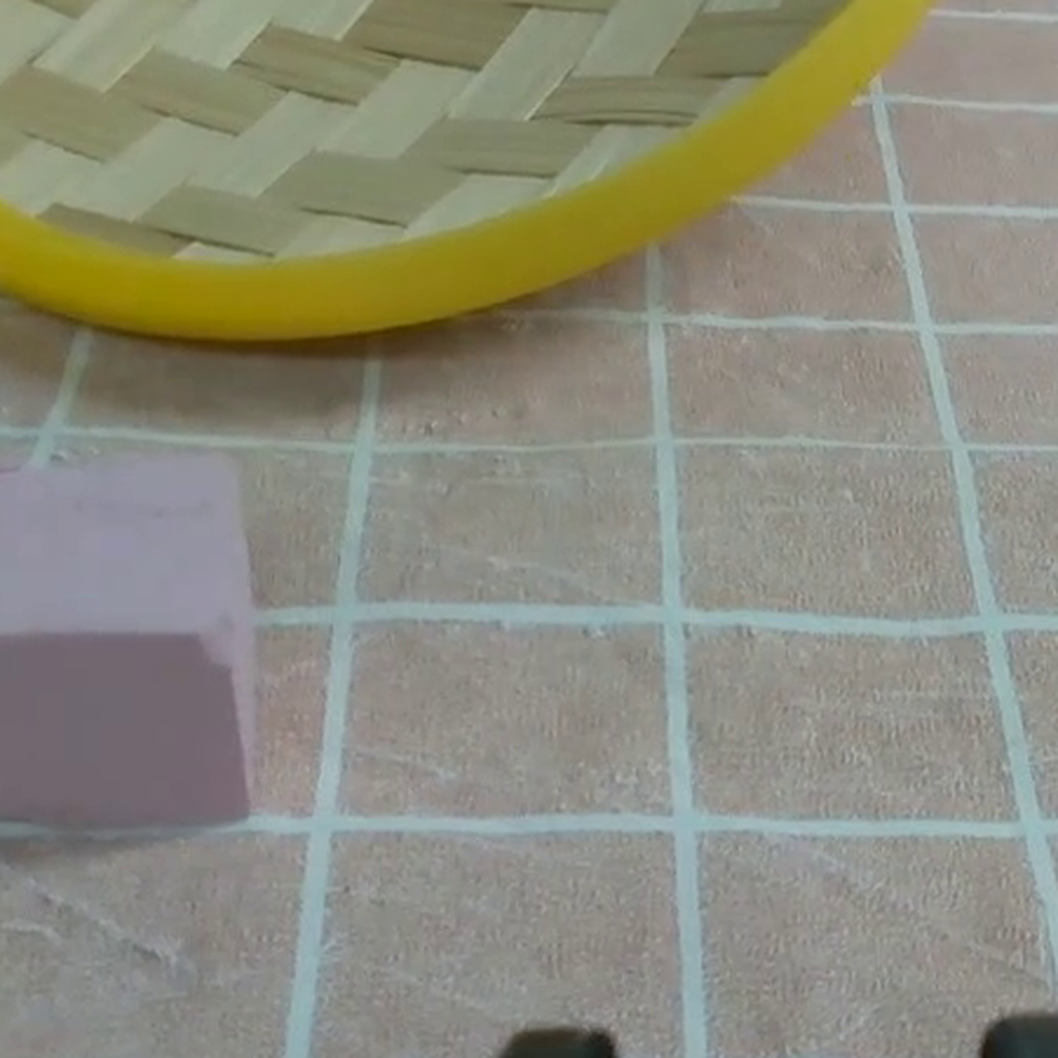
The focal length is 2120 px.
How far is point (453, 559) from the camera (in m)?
0.320
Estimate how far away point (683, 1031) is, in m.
0.259
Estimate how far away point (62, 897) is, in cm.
26.9
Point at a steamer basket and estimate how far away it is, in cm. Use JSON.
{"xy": [303, 34], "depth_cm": 40.5}
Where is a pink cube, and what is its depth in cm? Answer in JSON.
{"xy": [95, 601], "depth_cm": 25.8}
